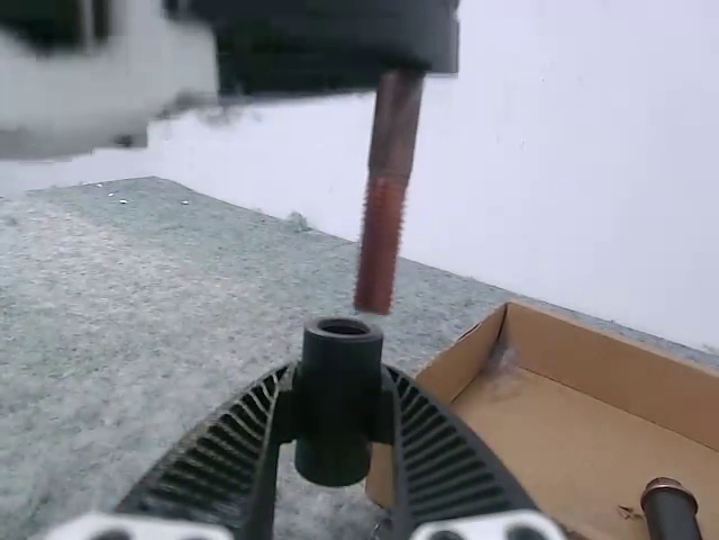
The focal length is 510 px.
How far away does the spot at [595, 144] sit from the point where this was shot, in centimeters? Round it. 40
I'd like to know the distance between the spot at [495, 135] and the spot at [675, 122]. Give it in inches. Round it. 5
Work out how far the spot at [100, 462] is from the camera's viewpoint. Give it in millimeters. 212
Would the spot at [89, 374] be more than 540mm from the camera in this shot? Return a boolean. False
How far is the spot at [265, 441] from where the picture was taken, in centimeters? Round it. 9
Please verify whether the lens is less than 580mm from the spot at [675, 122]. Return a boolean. True
